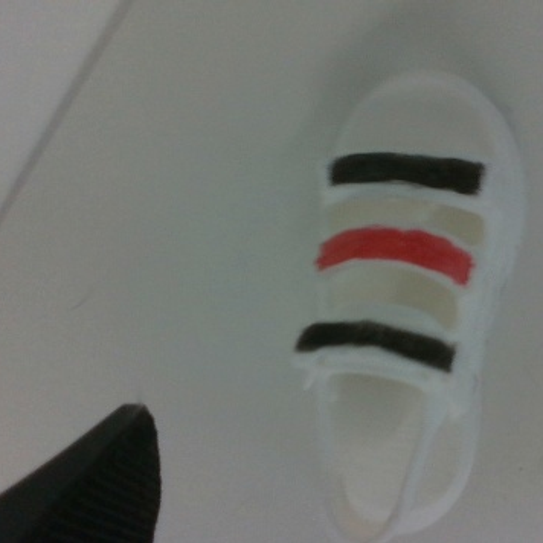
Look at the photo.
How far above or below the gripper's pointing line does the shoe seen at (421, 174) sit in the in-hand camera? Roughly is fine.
Up 32 mm
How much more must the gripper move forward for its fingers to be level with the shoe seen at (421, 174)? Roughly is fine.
80 mm
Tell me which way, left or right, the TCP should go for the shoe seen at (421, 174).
Right
